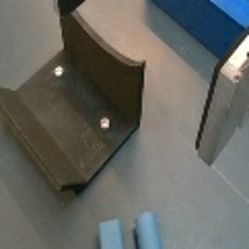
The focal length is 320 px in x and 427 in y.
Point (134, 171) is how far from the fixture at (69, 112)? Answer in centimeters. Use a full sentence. The actual distance between the fixture at (69, 112) and point (134, 171) is close to 8.6 cm.
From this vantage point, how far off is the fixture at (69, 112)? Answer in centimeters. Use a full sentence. From the viewpoint of this photo, the fixture at (69, 112) is 34.3 cm away.
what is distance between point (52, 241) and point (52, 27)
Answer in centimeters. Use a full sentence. The actual distance between point (52, 241) and point (52, 27) is close to 21.2 cm.
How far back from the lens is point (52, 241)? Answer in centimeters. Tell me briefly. Point (52, 241) appears at a camera distance of 29.0 cm.
